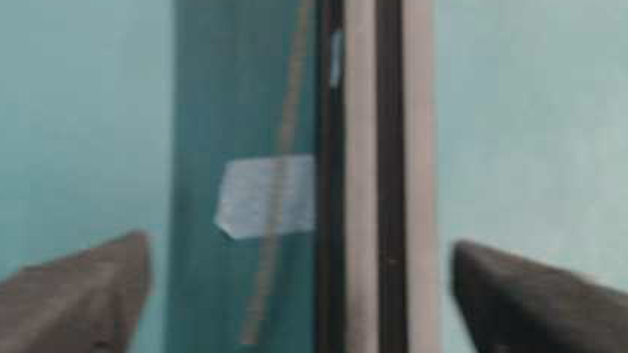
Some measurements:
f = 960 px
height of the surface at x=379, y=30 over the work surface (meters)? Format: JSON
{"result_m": 0.032}
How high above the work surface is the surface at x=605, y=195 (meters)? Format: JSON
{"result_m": 0.000}
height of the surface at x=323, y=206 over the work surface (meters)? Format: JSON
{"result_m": 0.020}
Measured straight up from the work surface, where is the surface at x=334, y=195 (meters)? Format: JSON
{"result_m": 0.027}
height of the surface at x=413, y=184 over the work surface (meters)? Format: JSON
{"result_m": 0.038}
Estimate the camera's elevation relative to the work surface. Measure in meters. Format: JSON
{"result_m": 0.198}
